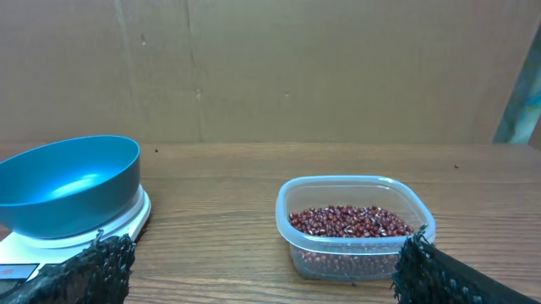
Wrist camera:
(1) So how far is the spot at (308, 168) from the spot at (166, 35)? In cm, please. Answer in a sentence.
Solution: The actual distance between the spot at (308, 168) and the spot at (166, 35) is close to 38.3 centimeters.
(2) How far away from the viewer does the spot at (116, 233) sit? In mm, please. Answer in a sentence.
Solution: Looking through the camera, the spot at (116, 233) is about 336 millimeters away.
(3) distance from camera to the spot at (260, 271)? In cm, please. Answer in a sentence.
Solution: The estimated depth of the spot at (260, 271) from the camera is 31.0 centimeters.
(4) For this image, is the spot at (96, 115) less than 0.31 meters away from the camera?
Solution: no
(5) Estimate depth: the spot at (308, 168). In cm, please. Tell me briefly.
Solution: The spot at (308, 168) sits 51.8 centimeters from the camera.
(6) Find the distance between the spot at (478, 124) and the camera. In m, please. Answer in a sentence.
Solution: The estimated depth of the spot at (478, 124) from the camera is 0.597 meters.
